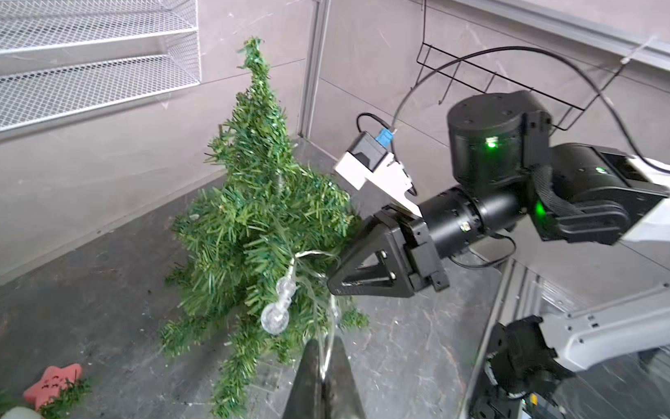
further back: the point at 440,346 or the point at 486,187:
The point at 440,346
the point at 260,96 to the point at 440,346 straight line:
54.2 cm
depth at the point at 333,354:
8.9 cm
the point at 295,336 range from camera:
28.7 cm
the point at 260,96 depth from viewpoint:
22.1 cm
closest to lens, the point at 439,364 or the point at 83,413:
The point at 83,413
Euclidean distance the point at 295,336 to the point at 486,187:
22.9 cm
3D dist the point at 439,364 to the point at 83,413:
56.2 cm
